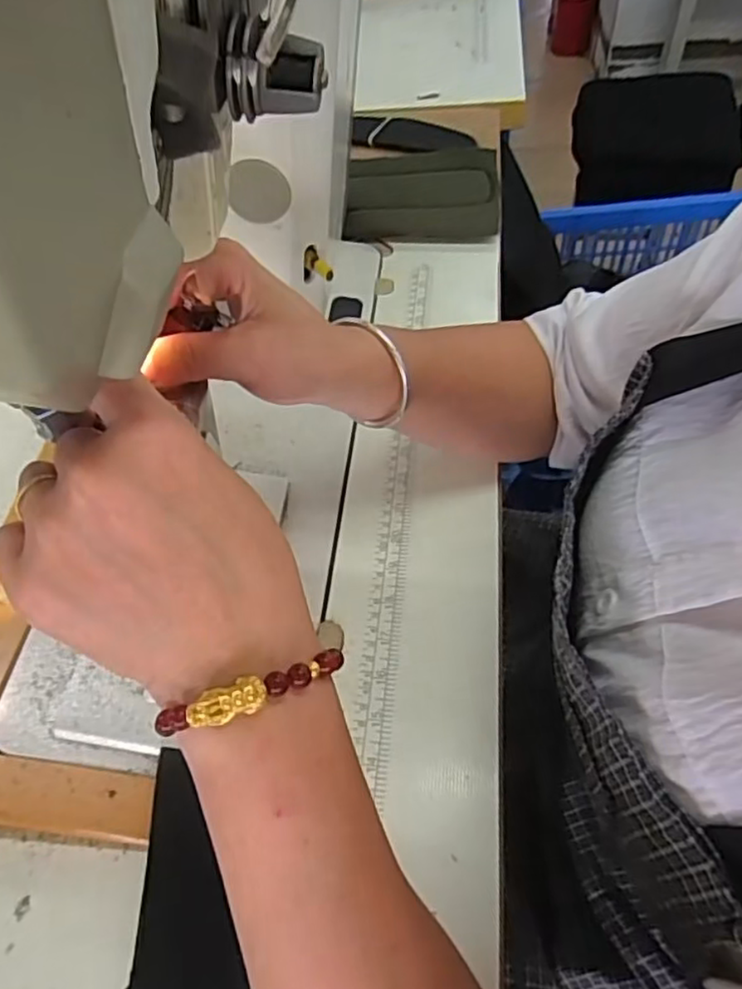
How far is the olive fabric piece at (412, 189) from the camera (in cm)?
69.3
